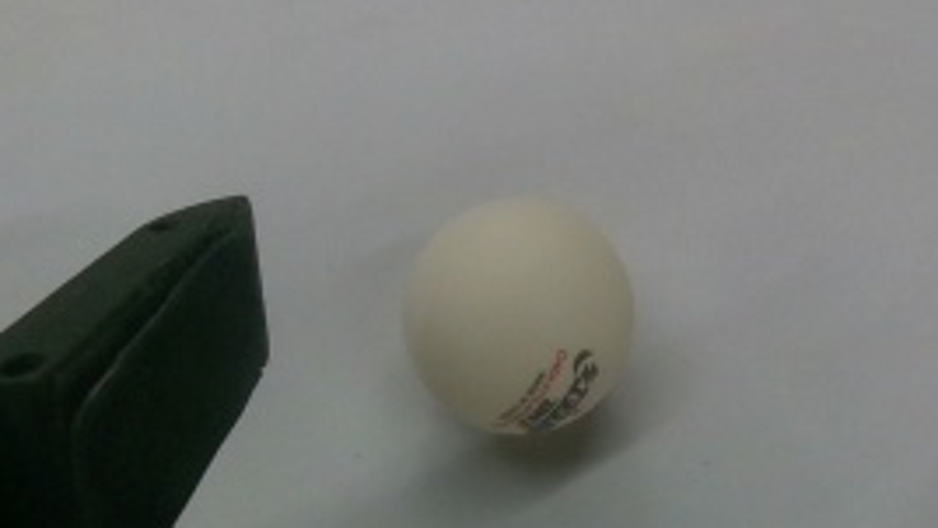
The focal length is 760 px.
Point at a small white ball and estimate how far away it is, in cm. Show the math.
Position in the image: (519, 316)
Opposite edges: (519, 201), (519, 435)
Size in pixels = 435 - 201 = 234 px
Physical size ≈ 3.7 cm
Depth = focal length · physical size / size in pixels = 760 · 3.7 / 234 = 12.0 cm
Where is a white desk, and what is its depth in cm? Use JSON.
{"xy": [768, 5], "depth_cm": 23.4}
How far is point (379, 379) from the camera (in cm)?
14.4
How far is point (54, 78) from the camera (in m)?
0.193
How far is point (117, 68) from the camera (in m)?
0.196
